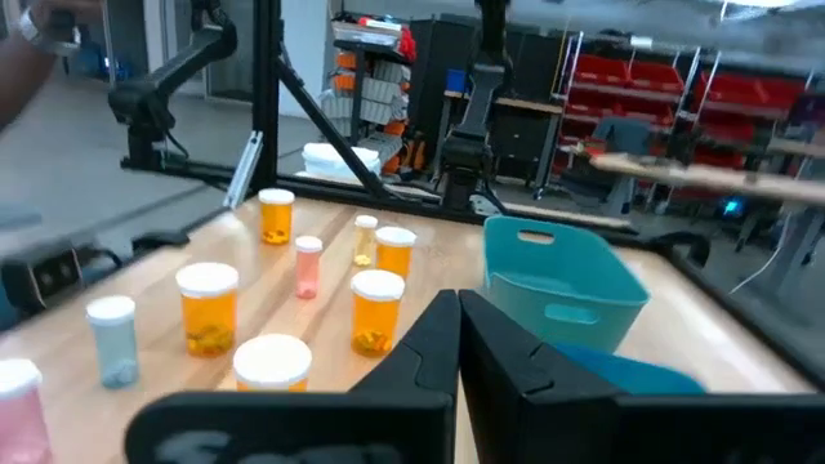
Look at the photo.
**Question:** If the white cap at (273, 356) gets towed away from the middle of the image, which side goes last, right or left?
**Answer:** right

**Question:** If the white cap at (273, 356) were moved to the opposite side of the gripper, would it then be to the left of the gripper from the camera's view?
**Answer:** no

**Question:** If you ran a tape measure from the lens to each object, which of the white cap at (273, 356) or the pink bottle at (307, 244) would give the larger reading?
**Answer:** the pink bottle

